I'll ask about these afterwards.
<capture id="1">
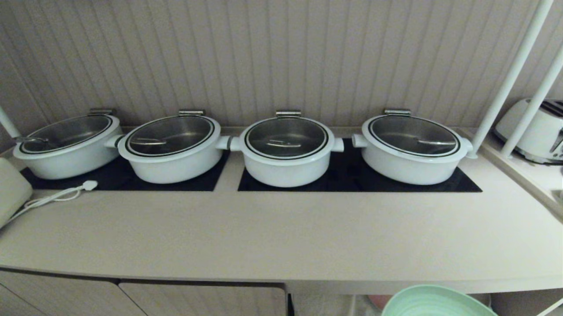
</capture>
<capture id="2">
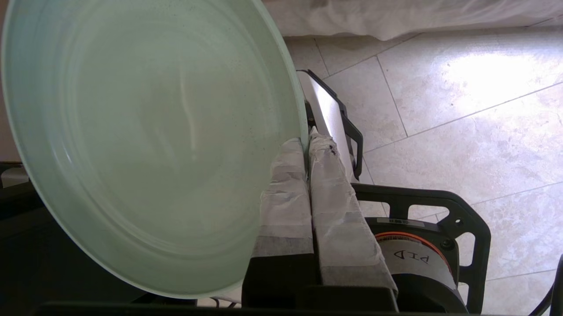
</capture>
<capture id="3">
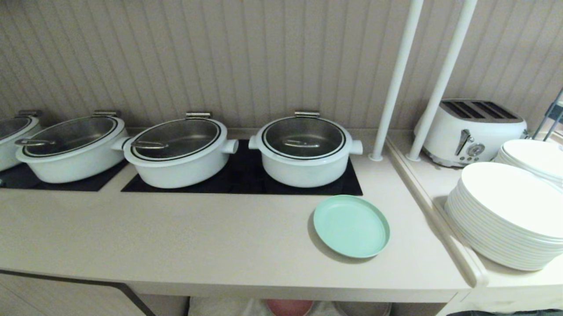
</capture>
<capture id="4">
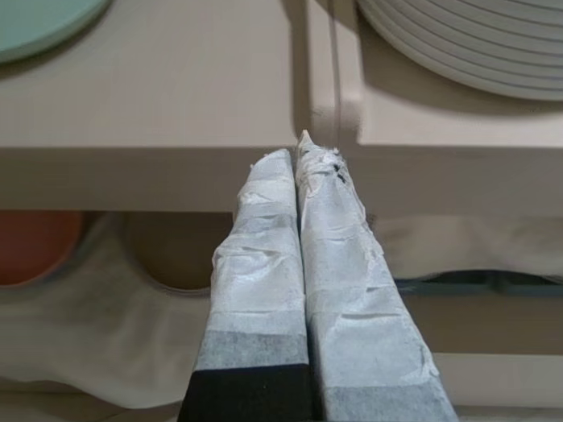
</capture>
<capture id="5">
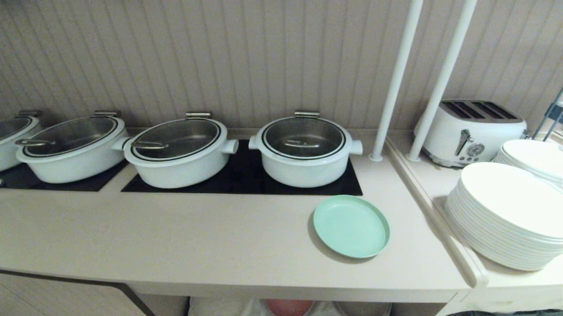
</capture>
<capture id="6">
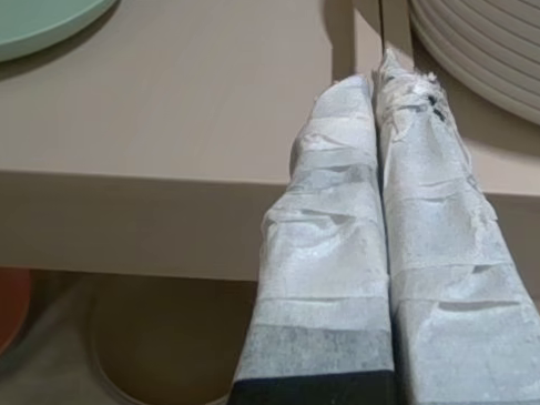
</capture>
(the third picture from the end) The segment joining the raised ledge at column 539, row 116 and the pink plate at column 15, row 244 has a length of 65.5 cm.
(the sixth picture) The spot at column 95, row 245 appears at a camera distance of 37.1 cm.
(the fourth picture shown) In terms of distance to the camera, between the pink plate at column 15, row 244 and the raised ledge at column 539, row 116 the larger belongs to the pink plate.
